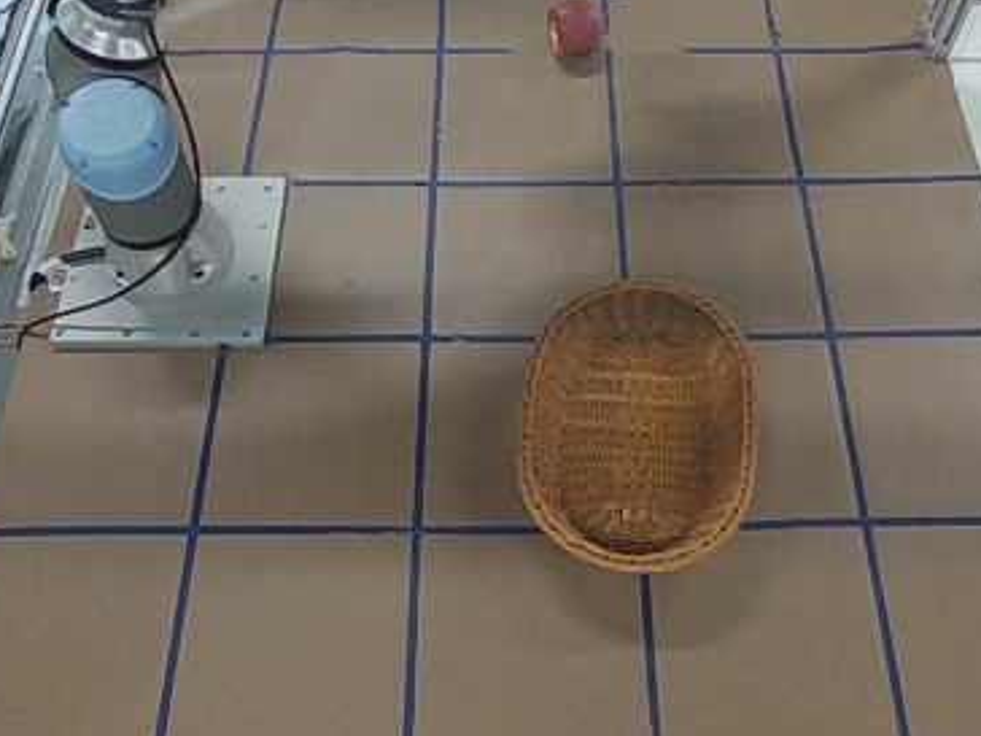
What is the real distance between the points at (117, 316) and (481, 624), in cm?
57.1
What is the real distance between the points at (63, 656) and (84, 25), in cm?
65.7
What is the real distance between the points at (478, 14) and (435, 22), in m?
0.066
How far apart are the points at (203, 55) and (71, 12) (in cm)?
35.3
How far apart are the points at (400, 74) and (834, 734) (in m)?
1.008
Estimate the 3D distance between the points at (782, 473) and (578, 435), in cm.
22.8
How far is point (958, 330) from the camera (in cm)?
118.1
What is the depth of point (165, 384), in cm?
115.1
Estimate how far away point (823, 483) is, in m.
1.082
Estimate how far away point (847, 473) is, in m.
1.090
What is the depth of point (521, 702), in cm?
97.3
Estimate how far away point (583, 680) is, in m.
0.983
